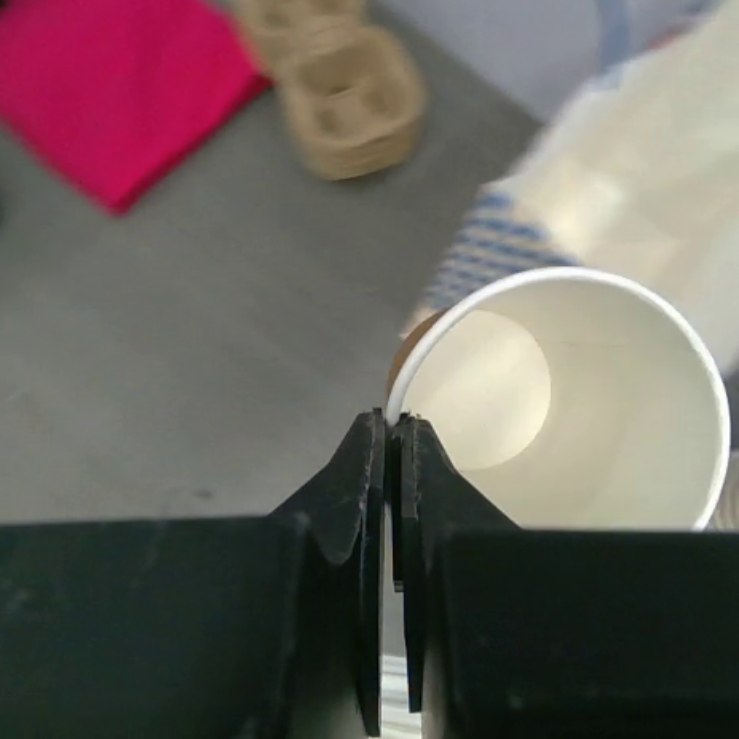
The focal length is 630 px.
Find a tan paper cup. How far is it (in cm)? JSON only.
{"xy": [572, 395], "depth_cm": 19.7}
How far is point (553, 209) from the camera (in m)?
0.364
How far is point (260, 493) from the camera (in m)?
0.532
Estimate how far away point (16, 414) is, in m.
0.513
